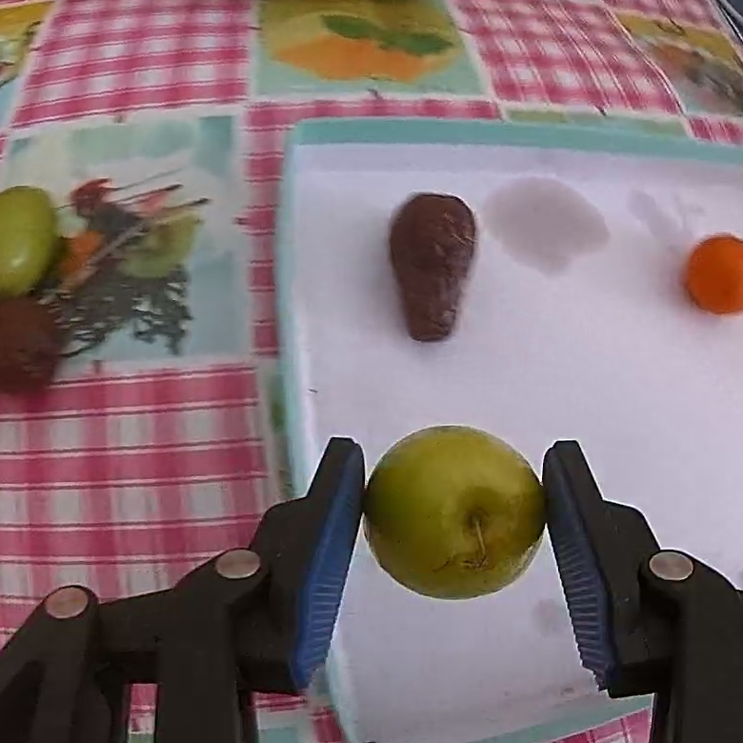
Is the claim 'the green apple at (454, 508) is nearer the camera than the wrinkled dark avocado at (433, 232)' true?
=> yes
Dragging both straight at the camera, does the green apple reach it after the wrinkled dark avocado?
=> no
